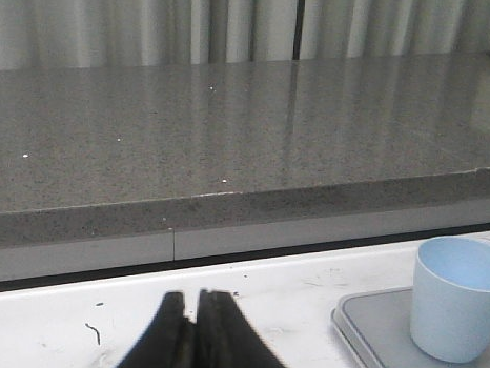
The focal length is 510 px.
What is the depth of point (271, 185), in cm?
58.6
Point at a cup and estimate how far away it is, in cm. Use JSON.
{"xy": [469, 276], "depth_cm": 42.4}
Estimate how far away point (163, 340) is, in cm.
9.7
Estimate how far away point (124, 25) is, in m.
1.105
